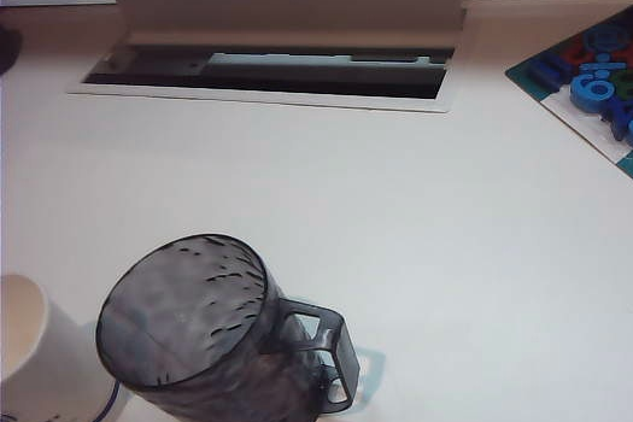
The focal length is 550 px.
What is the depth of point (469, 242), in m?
0.345
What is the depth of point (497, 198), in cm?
36.2
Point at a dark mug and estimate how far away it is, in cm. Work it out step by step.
Pixel: (199, 332)
Edge pixels: (128, 271), (318, 414)
Size in the image = √((318 − 128)² + (414 − 271)²) = 238 px
Actual size ≈ 11.7 cm
Depth = focal length × actual size ÷ size in the image = 550 × 11.7 ÷ 238 = 27.0 cm
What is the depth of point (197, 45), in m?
0.557
